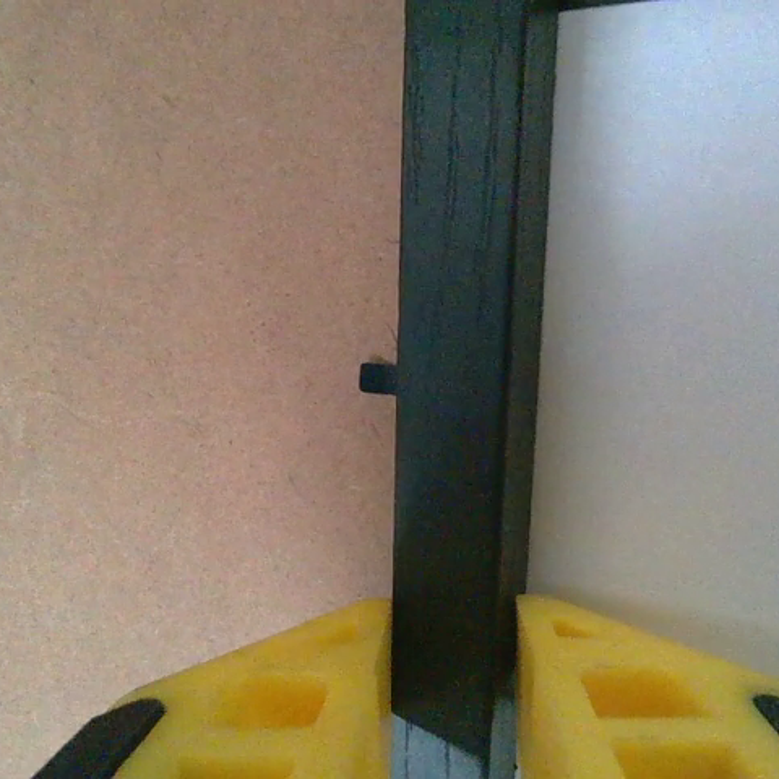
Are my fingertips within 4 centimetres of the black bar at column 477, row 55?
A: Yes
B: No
B

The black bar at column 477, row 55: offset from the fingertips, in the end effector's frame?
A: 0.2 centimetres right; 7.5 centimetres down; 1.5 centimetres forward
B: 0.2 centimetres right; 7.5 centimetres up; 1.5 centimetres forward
B

